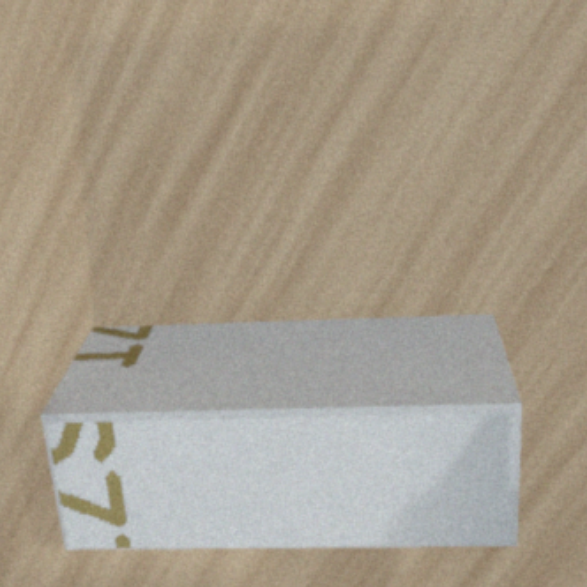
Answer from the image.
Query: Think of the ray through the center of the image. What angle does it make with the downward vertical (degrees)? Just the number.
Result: 22
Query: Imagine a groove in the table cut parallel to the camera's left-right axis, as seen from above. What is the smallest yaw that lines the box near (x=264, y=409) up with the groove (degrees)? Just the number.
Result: 4
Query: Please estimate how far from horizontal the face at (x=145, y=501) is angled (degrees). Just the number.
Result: 0
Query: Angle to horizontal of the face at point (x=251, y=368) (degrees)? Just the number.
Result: 90
